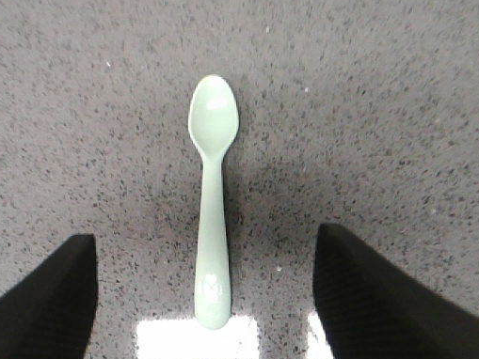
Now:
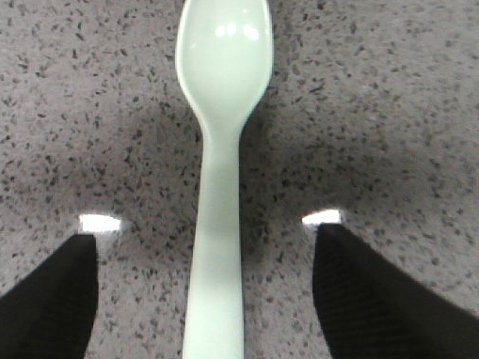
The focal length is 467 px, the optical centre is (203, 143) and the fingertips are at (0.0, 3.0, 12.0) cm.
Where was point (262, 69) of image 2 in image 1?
[232, 124]
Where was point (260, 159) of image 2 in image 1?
[236, 177]
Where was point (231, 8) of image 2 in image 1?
[215, 97]
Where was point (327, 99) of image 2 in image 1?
[271, 142]
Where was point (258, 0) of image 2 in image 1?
[228, 93]
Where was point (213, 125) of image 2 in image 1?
[207, 154]
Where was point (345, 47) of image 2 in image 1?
[278, 116]
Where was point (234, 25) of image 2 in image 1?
[217, 104]
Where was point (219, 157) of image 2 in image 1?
[211, 169]
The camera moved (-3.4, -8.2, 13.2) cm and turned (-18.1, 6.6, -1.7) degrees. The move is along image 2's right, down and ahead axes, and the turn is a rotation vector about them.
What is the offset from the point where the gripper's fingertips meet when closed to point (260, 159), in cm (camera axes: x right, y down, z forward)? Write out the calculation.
In image 1: (236, 177)
Lens distortion: small
Corrected for the turn = (236, 177) rotated by (18.1, -6.6, 1.7) degrees = (183, 27)
Shift in y = 27 - 159 = -132 px
Pixels from centre = 27 - 143 = -116 px
Depth = (focal length * move down - pixels from centre * move ahead) / shift = (467 * (-8.2) - (-116) * 13.2) / (-132) = (-3829.4 - (-1531.2)) / (-132) = -2298.2 / (-132) = 17.4 cm
Right of the camera = (x - centre x) * depth / focal length = (260 - 203) * 17.4 / 467 = 2.1 cm
Down from the camera = (y - centre y) * depth / focal length = (159 - 143) * 17.4 / 467 = 0.6 cm
Offset = (right, down, depth) - fingertips = (2.1, 0.6, 17.4) - (0.0, 3.0, 12.0) = (2.1, -2.4, 5.4) cm
Between the fingers? no
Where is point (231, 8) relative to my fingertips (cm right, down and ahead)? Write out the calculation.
In image 1: (215, 97)
Lens distortion: small
Corrected for the turn = (215, 97) rotated by (18.1, -6.6, 1.7) degrees = (163, -63)
Shift in y = -63 - 8 = -71 px
Pixels from centre = -63 - 143 = -206 px
Depth = (focal length * move down - pixels from centre * move ahead) / shift = (467 * (-8.2) - (-206) * 13.2) / (-71) = (-3829.4 - (-2719.2)) / (-71) = -1110.2 / (-71) = 15.6 cm
Right of the camera = (x - centre x) * depth / focal length = (231 - 203) * 15.6 / 467 = 0.9 cm
Down from the camera = (y - centre y) * depth / focal length = (8 - 143) * 15.6 / 467 = -4.5 cm
Offset = (right, down, depth) - fingertips = (0.9, -4.5, 15.6) - (0.0, 3.0, 12.0) = (0.9, -7.5, 3.6) cm
Between the fingers? no
